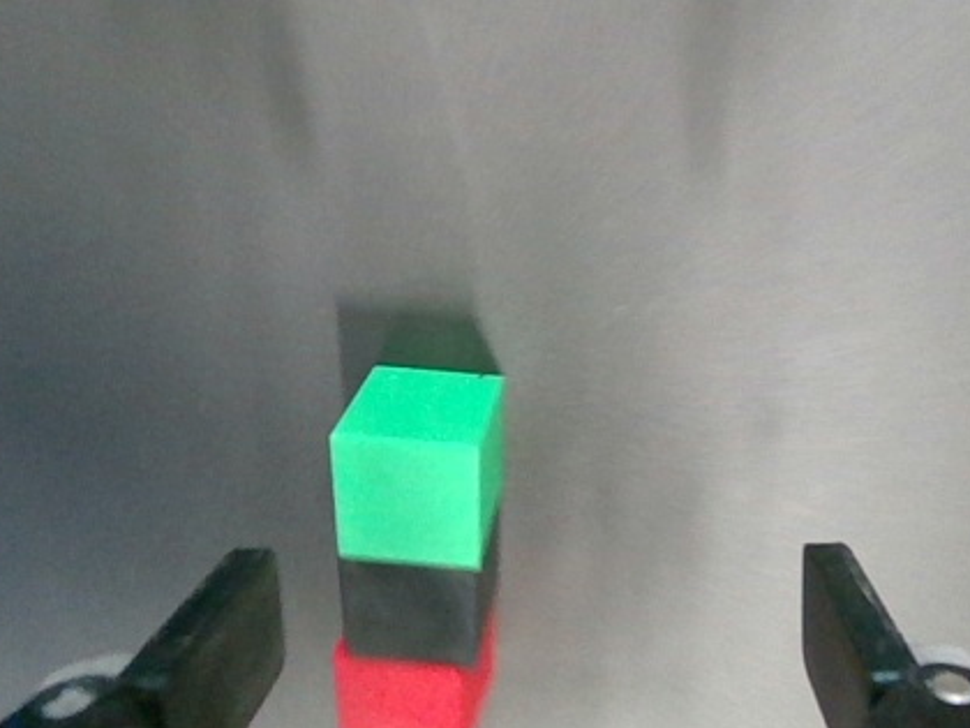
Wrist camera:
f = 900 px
<question>Quick one: lateral offset from the jaws to the green cube?
a) right by 2.9 cm
b) left by 2.9 cm</question>
<answer>b</answer>
<question>Along the approach direction, how far must the gripper still advance to reach the green cube?
a) 5.2 cm
b) 2.8 cm</question>
<answer>b</answer>
<question>Which direction along the image's vertical axis must the gripper shift to point at the green cube?
a) up
b) down</question>
<answer>a</answer>
